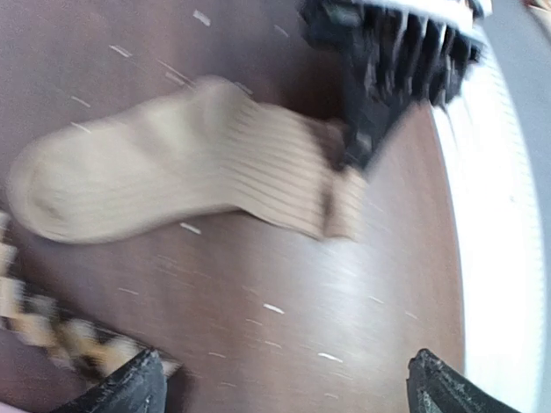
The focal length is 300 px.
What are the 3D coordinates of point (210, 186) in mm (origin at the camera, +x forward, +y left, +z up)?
(183, 41, 13)

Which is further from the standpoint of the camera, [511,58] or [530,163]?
[511,58]

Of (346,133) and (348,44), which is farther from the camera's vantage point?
(346,133)

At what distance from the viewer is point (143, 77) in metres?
0.186

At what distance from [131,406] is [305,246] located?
0.457ft

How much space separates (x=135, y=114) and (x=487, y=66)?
350 millimetres

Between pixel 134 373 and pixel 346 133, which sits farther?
pixel 346 133

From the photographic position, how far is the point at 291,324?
18.0 centimetres

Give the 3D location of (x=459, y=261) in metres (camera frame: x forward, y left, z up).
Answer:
(0.208, -0.150, -0.044)

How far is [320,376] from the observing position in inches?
6.98

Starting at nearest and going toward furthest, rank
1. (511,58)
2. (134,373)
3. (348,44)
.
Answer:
(134,373)
(348,44)
(511,58)

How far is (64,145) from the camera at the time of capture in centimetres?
17.0

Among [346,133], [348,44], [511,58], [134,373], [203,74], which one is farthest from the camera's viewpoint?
[511,58]

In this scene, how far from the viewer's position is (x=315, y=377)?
177mm

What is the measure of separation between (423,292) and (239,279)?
0.449 feet

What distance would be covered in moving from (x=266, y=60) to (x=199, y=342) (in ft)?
0.661

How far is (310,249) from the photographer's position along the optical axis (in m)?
0.189

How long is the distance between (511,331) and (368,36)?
0.948 ft

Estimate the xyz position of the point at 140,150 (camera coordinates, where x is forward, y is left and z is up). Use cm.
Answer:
(17.9, 8.9, 3.7)

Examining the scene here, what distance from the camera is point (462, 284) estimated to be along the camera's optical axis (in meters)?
0.206

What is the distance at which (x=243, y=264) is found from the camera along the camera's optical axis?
18.1cm

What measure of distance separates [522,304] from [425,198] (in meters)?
0.166

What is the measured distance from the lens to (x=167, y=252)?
0.174 meters
